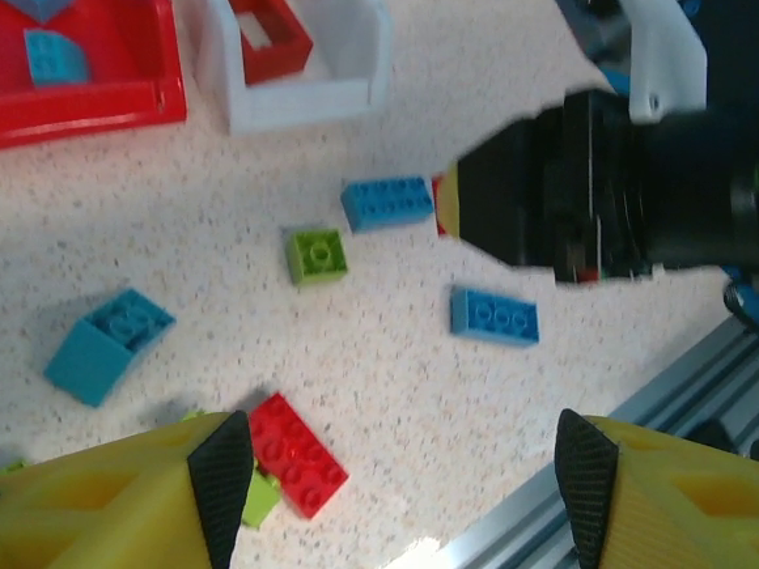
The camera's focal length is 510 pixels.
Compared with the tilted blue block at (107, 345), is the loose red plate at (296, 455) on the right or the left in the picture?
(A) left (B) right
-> B
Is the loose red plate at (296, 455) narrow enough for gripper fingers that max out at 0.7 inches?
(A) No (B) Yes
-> A
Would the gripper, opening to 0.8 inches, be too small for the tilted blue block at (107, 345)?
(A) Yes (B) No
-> A
